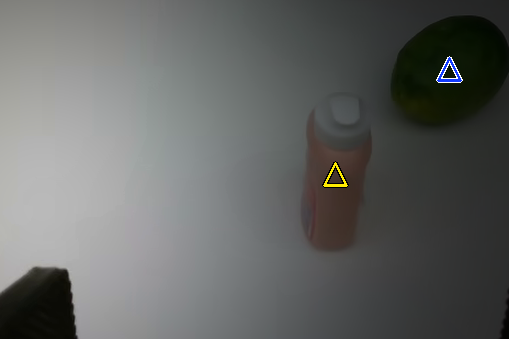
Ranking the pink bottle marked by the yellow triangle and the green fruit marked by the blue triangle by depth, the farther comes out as the green fruit.
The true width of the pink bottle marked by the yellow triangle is 3.1 cm.
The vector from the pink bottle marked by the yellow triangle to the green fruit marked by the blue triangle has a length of 12.4 cm.
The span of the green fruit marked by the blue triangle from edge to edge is 7.9 cm.
